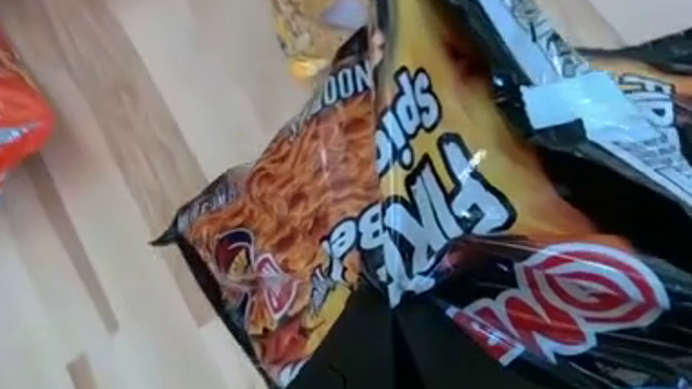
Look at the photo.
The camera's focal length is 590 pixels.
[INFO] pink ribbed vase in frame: False
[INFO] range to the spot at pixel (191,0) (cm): 36.3
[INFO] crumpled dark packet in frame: True
